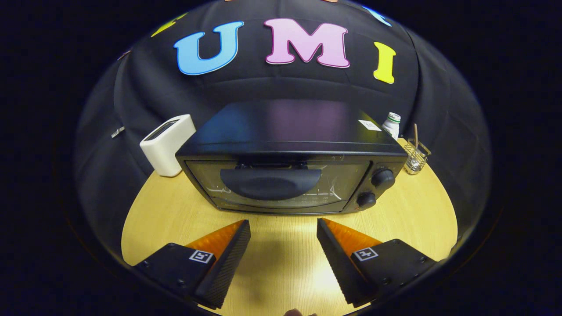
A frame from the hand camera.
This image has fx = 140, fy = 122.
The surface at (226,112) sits 25.8 cm from the camera.
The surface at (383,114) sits 62.9 cm from the camera.
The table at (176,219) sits 25.5 cm from the camera.
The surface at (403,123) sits 67.6 cm from the camera.
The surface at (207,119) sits 58.2 cm from the camera.
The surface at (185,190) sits 33.0 cm from the camera.
